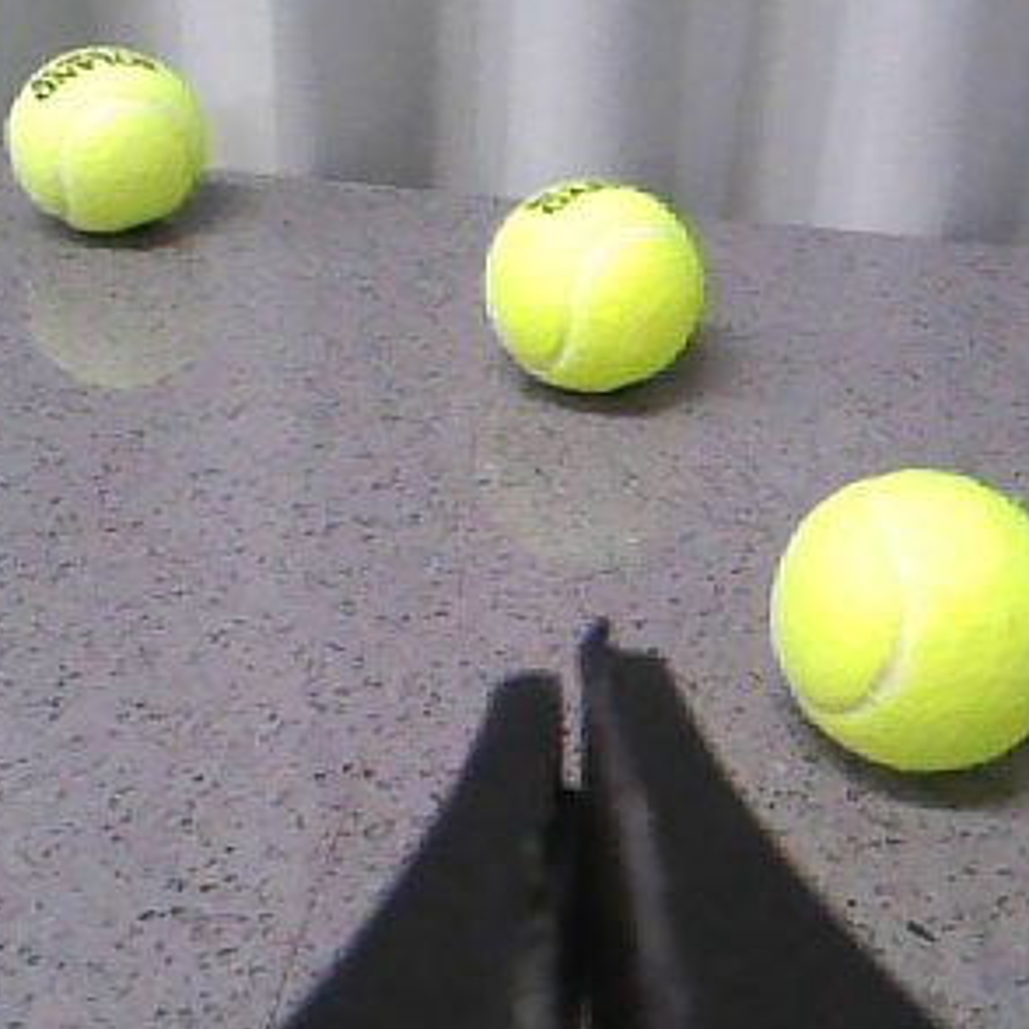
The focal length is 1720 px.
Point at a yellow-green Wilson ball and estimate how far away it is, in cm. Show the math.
Pixel: (925, 607)
Opposite edges: (924, 470), (924, 771)
Apparent size = 771 - 470 = 301 px
Physical size ≈ 6.5 cm
Depth = focal length * physical size / apparent size = 1720 * 6.5 / 301 = 37.1 cm
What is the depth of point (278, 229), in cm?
65.2
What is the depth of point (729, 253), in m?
0.654
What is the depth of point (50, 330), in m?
0.568
